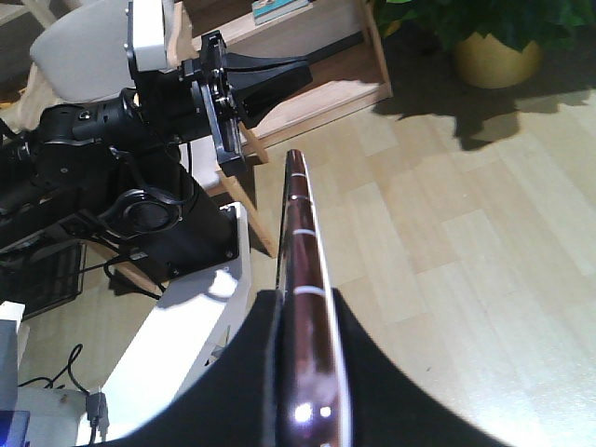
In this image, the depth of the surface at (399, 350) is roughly 119.9 cm.
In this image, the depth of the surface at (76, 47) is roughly 133.6 cm.
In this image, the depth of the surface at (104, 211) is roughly 43.7 cm.
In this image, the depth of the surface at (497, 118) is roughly 152.3 cm.
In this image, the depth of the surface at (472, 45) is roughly 148.0 cm.
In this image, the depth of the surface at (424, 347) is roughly 118.0 cm.
